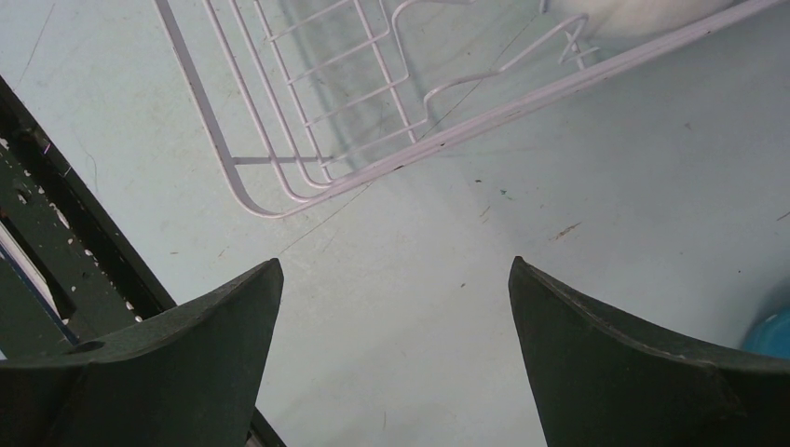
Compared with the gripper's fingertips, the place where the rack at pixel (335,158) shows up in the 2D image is higher.
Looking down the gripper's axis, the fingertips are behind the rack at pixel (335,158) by 13.5 centimeters.
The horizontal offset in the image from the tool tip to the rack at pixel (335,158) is 4.3 centimeters to the left.
